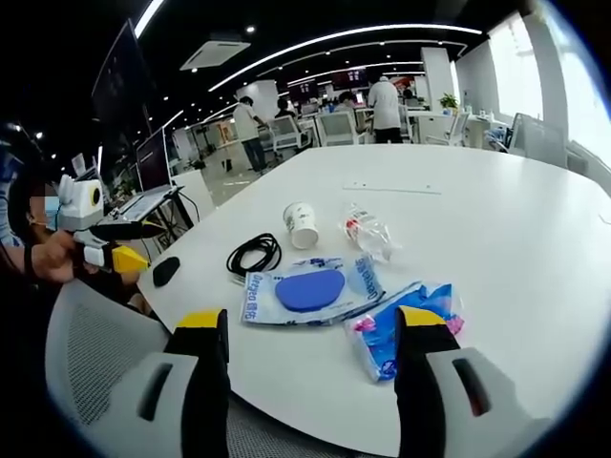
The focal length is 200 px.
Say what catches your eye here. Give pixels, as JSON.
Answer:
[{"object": "white table", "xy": [496, 219]}, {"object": "black cable", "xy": [253, 256]}]

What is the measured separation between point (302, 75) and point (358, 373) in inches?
243.01

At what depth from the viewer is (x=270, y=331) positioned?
0.253 meters

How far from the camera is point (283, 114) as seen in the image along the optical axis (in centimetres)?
281.2

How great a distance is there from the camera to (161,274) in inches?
15.76

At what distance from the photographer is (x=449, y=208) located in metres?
0.390

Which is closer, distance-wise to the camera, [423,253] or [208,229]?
[423,253]

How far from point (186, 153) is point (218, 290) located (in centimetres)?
575.5

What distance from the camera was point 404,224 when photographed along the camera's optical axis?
0.385 metres

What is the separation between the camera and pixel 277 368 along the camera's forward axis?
7.99 inches

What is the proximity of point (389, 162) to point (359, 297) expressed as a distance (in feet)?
2.040

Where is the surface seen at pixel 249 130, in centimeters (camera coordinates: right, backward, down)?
(-101.0, -309.5, -164.1)

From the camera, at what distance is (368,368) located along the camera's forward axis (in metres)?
0.176

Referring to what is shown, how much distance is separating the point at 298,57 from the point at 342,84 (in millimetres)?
2550

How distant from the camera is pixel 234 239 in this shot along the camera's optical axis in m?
0.488

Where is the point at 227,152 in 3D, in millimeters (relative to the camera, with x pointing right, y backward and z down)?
(-2014, -4523, -1835)

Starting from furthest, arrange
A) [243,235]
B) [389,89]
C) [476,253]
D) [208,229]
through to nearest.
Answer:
[389,89] → [208,229] → [243,235] → [476,253]

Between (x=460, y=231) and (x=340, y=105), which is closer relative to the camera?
(x=460, y=231)
